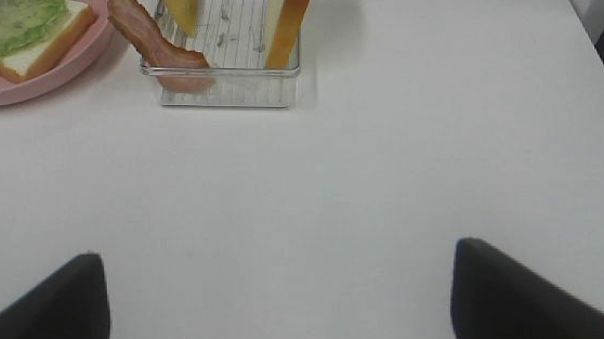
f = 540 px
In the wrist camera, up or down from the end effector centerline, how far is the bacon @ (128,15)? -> 13 mm up.
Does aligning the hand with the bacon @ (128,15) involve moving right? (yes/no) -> No.
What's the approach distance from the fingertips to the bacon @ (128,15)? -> 340 mm.
